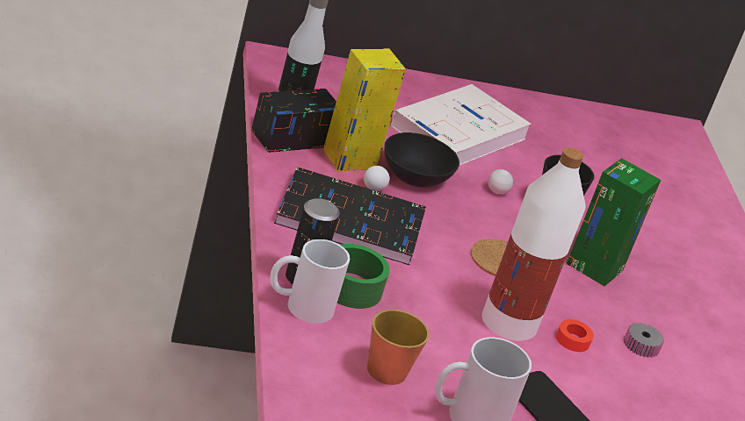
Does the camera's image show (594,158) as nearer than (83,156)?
Yes

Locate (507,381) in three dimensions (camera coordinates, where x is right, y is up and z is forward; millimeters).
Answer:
(180, -229, 2115)

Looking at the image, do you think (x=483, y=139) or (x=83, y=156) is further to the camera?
(x=83, y=156)

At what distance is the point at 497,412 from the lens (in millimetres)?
2146

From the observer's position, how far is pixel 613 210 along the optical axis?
2493 millimetres

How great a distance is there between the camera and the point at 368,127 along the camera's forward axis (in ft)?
8.560

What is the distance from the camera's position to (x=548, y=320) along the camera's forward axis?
243.9cm

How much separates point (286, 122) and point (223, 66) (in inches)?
69.13

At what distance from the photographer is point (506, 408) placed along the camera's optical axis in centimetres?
214.7

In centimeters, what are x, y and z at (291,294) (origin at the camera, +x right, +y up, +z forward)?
(-11.7, -12.1, 229.2)

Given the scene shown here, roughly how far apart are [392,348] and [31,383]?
3.904 feet

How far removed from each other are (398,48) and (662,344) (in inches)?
33.14

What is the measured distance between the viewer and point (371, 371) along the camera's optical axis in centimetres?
221.9

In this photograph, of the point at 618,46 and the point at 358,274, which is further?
the point at 618,46

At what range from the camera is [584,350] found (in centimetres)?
239.5

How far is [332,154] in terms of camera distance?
104.44 inches

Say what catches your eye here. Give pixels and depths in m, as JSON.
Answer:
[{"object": "box", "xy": [364, 109], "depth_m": 2.580}, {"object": "bowl", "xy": [420, 159], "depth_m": 2.716}]

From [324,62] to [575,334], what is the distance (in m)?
0.797
